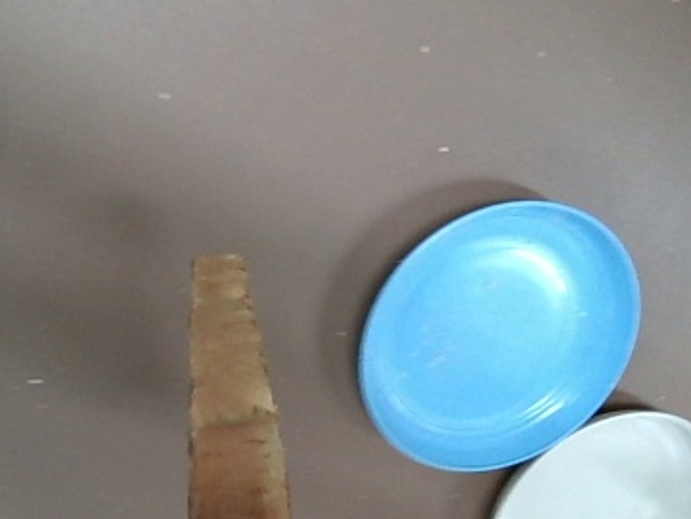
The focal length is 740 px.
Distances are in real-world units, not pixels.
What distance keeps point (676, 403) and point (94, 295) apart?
454 millimetres

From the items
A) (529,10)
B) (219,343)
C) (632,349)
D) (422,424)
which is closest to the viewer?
(219,343)

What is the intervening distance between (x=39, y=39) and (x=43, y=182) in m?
0.075

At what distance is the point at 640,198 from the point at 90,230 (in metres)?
0.361

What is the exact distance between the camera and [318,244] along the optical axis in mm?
462

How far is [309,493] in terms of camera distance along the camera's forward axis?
0.526 meters

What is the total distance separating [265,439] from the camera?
13.5 centimetres

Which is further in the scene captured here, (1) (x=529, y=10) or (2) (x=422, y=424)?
(2) (x=422, y=424)

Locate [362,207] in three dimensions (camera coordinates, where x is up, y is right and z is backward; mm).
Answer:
(31, 10, -463)

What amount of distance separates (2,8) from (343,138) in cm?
19.5

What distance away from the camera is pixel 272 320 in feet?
1.543

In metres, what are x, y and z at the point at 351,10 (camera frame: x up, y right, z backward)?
(0.137, 0.002, -0.420)

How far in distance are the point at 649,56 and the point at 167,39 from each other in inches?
11.75

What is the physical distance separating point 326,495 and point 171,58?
1.047 ft

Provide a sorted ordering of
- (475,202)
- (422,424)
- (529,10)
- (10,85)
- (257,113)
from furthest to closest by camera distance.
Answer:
(422,424)
(475,202)
(529,10)
(257,113)
(10,85)

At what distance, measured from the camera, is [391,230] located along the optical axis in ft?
1.554

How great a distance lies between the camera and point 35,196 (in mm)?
400

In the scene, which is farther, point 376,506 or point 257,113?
point 376,506

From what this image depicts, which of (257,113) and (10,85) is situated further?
(257,113)

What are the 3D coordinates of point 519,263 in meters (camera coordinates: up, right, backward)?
(-0.003, 0.114, -0.503)

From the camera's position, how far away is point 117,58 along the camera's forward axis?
1.281ft

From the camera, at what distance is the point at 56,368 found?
438 mm

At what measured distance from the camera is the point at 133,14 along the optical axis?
0.386 meters
